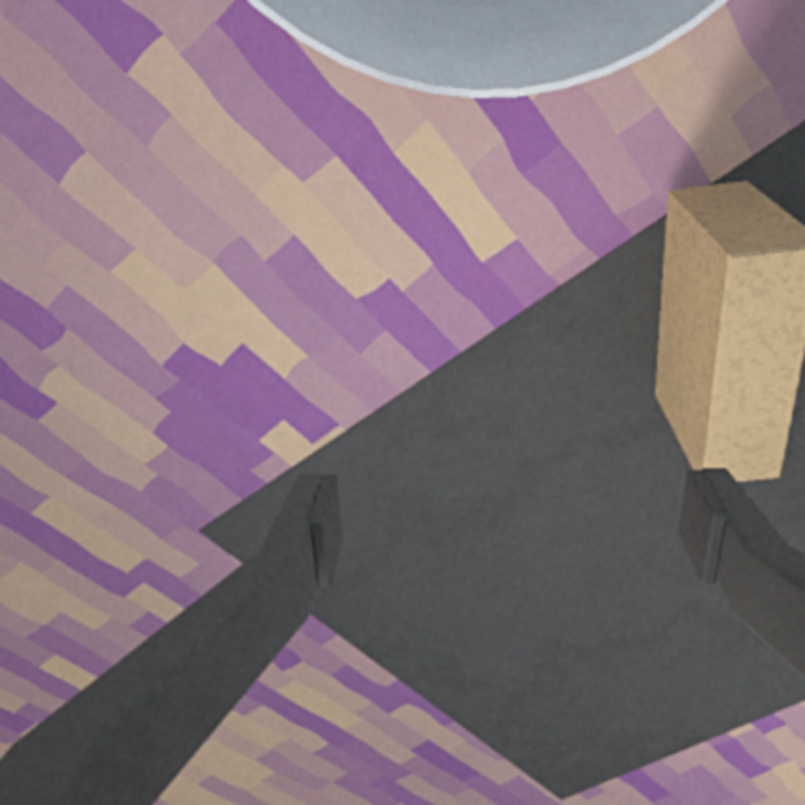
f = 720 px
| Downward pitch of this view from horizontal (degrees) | 56 |
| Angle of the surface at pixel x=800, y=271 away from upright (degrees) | 90 |
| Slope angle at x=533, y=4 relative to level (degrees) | 77 |
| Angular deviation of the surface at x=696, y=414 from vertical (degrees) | 0 |
